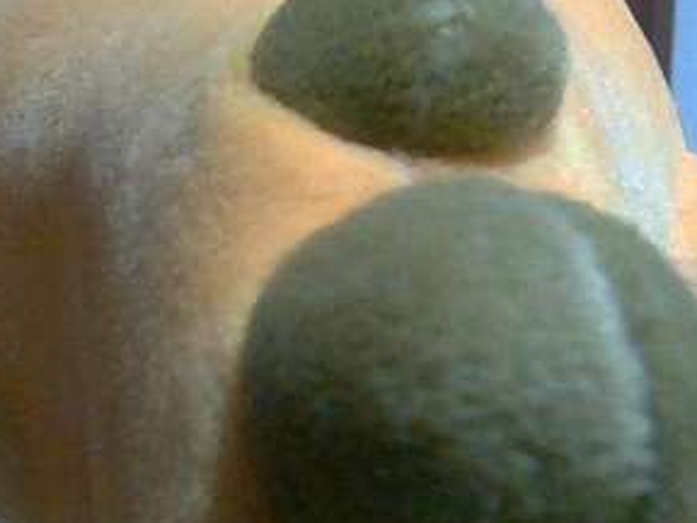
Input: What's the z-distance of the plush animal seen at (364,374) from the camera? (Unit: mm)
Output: about 48 mm
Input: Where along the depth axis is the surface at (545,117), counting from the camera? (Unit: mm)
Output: about 65 mm
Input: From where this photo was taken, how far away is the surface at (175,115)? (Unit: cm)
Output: about 7.0 cm
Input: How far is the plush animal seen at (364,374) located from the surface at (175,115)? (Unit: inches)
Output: about 1.2 in
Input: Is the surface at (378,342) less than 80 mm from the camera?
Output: yes
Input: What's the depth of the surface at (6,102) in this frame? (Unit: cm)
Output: about 10.8 cm
